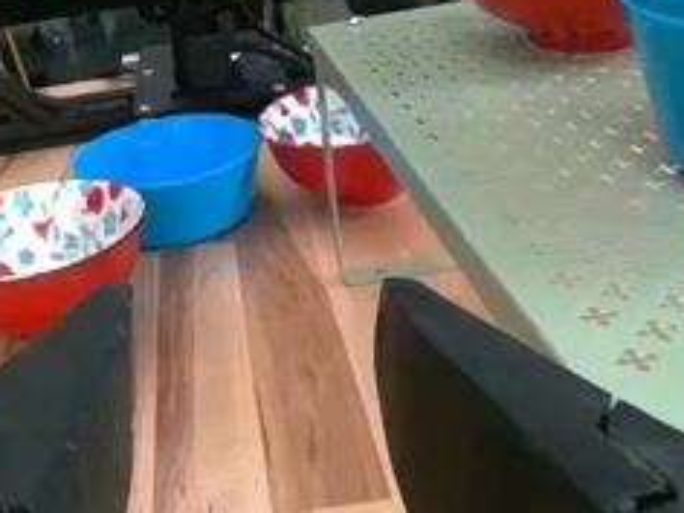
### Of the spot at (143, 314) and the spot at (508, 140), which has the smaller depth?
the spot at (508, 140)

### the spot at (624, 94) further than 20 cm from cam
yes

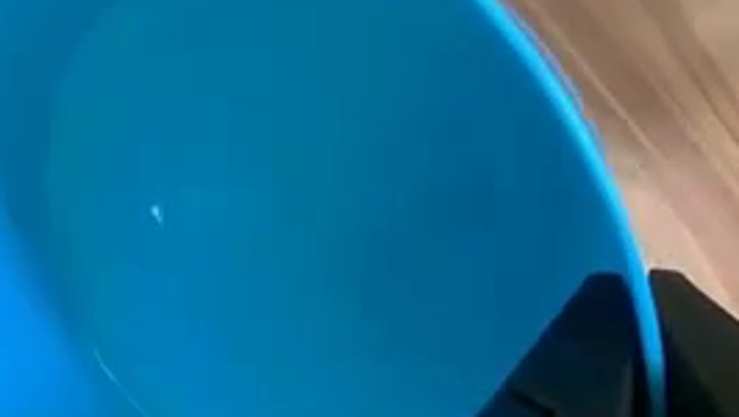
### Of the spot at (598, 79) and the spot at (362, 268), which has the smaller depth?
the spot at (362, 268)

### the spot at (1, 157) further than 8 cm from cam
yes

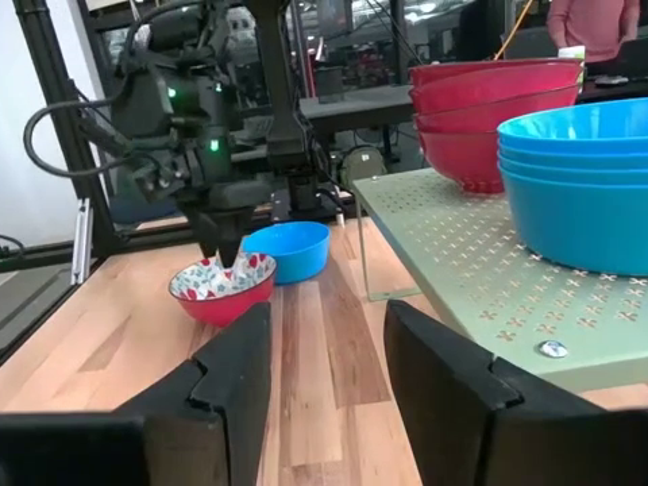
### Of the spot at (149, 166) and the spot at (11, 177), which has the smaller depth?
the spot at (149, 166)

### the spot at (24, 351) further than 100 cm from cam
no

